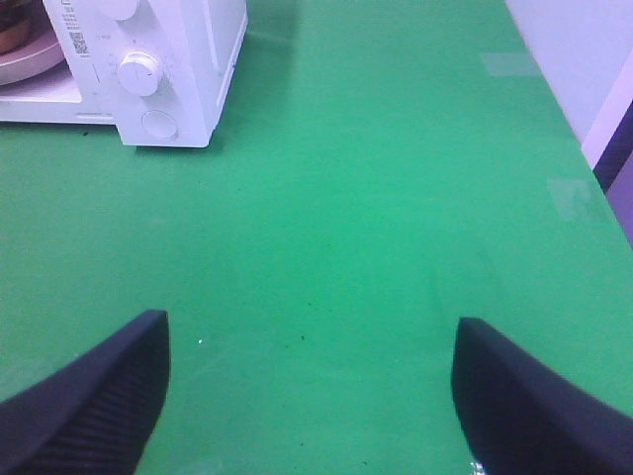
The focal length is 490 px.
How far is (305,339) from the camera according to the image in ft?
1.314

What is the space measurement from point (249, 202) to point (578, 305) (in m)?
0.312

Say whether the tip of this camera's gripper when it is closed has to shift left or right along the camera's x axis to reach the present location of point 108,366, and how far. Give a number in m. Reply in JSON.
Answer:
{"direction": "left", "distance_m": 0.036}

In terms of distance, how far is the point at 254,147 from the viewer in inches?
21.71

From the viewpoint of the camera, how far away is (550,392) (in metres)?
0.085

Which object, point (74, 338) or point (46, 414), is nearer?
point (46, 414)

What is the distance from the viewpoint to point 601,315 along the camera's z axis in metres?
0.416

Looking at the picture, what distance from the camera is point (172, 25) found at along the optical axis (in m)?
0.424

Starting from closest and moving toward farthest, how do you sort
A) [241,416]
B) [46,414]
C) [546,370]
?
[46,414], [546,370], [241,416]

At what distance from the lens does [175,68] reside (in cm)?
45.4

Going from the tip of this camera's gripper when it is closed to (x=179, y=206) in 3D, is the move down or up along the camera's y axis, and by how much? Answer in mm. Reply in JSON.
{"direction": "up", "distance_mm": 44}

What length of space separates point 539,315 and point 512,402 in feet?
1.181

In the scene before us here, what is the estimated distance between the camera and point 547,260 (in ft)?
1.484

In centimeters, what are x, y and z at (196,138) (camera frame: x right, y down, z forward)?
(-12.6, -8.4, 51.5)

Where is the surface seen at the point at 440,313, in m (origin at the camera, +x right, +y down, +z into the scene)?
(0.104, 0.079, 0.417)

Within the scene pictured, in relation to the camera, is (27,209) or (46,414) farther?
(27,209)

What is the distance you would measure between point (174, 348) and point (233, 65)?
363mm

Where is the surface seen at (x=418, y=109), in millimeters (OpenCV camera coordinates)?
(122, -132, 597)

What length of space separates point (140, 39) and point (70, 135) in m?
0.191

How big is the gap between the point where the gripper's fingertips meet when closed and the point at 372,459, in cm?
26.3

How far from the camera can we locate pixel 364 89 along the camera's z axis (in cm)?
62.3

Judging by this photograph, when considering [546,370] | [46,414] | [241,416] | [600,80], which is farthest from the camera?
[600,80]

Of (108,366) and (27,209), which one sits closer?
(108,366)

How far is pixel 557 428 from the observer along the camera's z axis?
0.077m

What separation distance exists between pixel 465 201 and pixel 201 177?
27.3cm

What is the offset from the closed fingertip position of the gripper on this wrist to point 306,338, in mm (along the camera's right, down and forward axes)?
(-9, 66, 281)

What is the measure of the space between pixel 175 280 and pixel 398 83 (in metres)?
0.374
